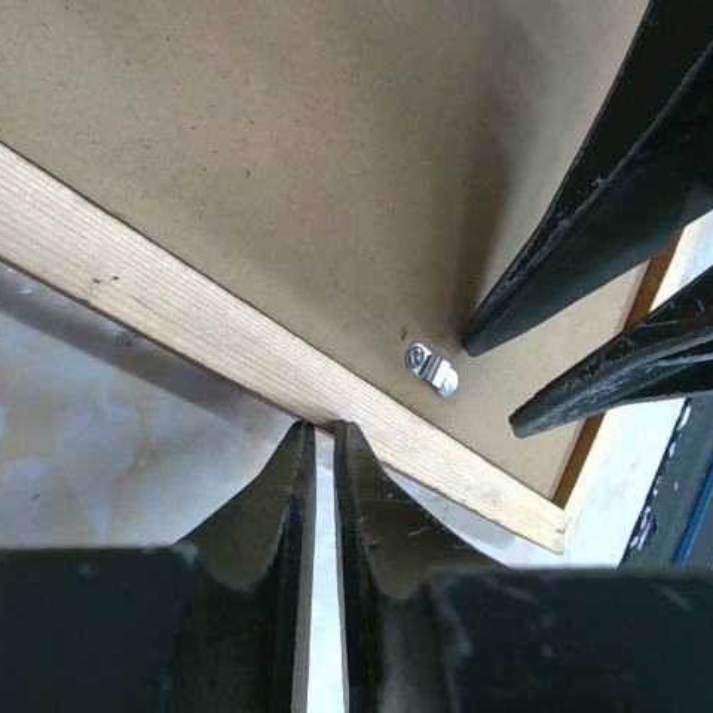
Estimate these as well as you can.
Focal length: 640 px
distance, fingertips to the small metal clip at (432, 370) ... 4.1 centimetres
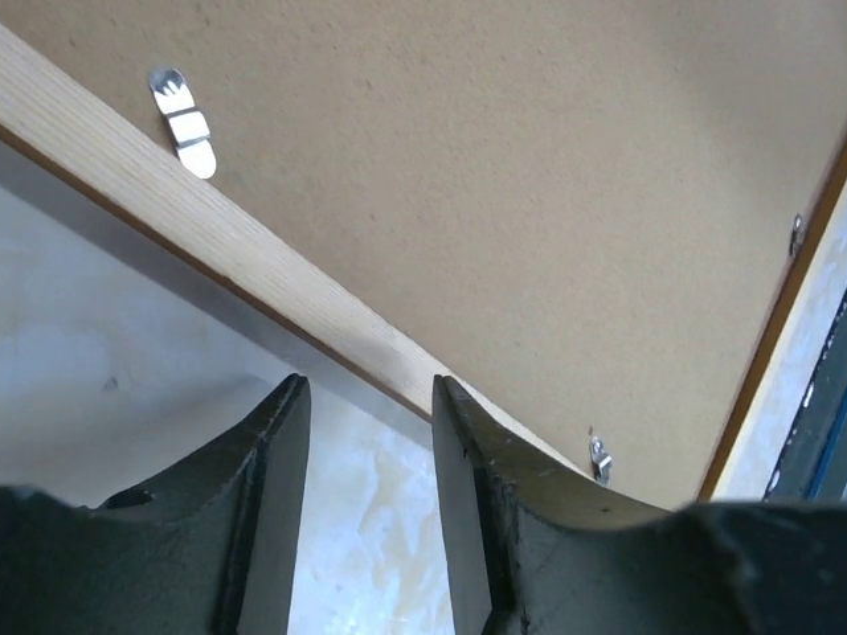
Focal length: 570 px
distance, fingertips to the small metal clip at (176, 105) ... 8.2 centimetres
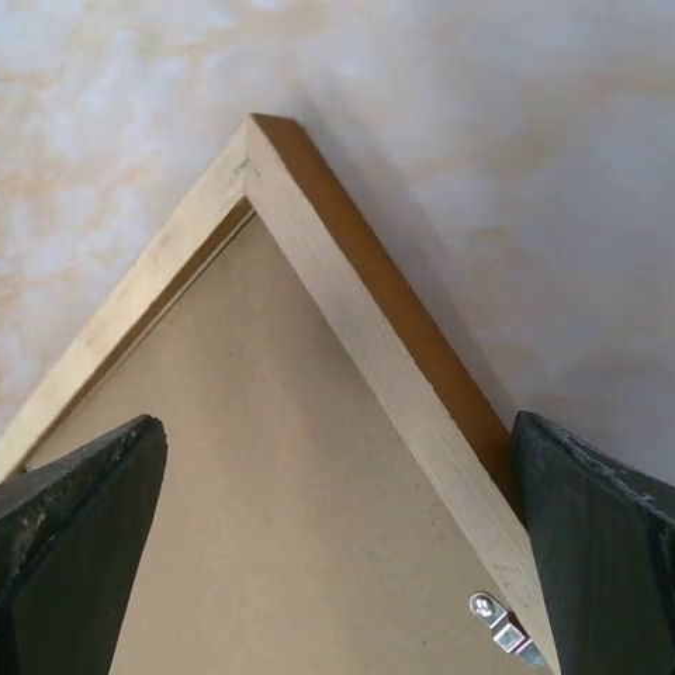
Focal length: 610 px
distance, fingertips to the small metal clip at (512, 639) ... 7.6 centimetres
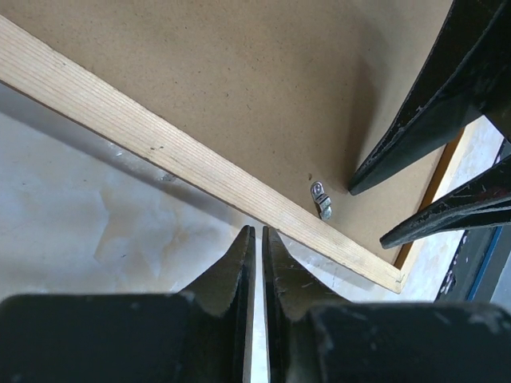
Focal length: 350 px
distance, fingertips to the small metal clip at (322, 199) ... 4.6 centimetres
